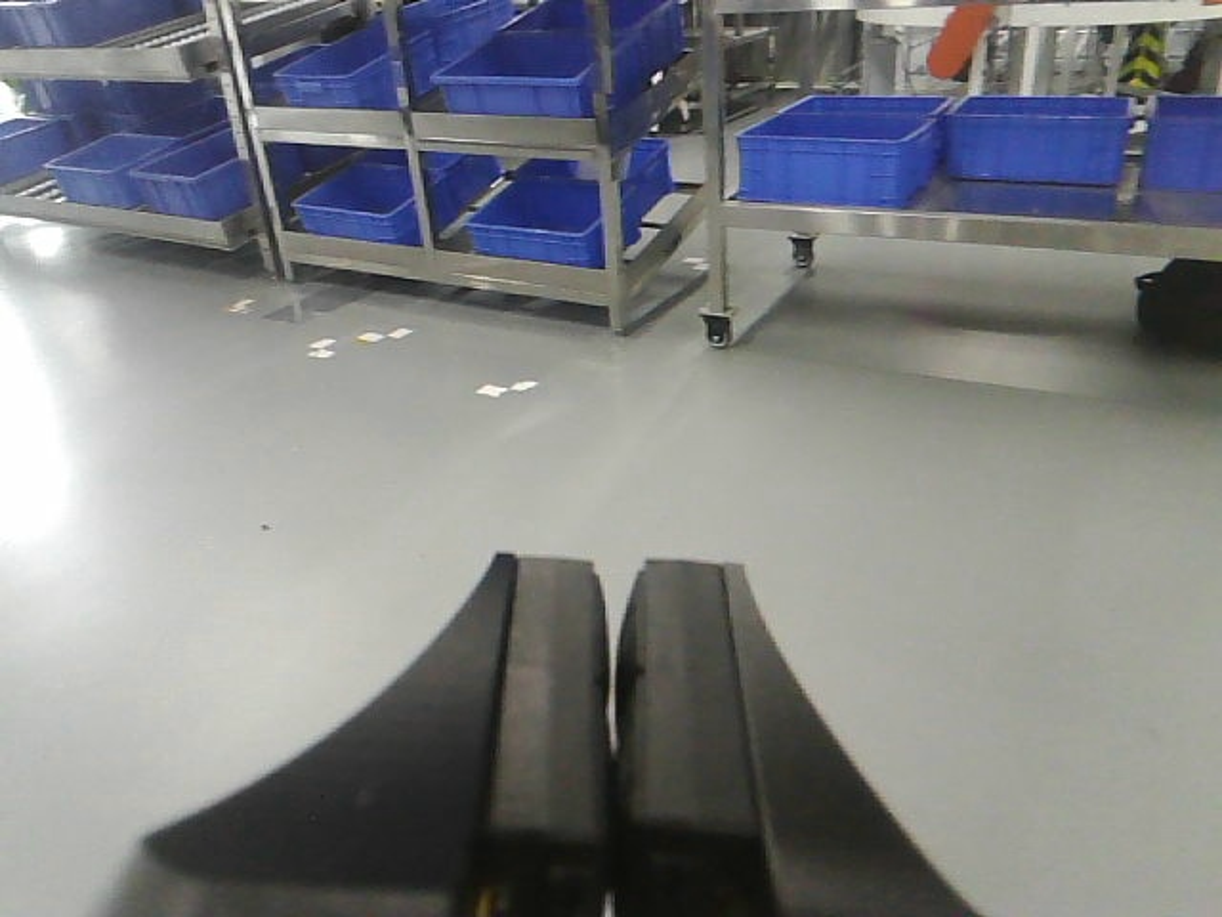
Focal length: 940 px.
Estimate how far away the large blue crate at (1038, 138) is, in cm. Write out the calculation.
Real size ≈ 21.4 cm
Opposite edges: (1037, 181), (1039, 97)
Size in pixels = √((1039 - 1037)² + (181 - 97)²) = 84 px
Depth = focal length · real size / size in pixels = 940 · 21.4 / 84 = 239.5 cm
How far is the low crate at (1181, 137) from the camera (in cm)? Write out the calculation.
Real size ≈ 20.7 cm
Opposite edges: (1181, 96), (1181, 190)
Size in pixels = 190 - 96 = 94 px
Depth = focal length · real size / size in pixels = 940 · 20.7 / 94 = 207.0 cm
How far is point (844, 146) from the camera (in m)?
2.13
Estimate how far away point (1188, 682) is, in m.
1.27
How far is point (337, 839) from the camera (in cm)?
6.9
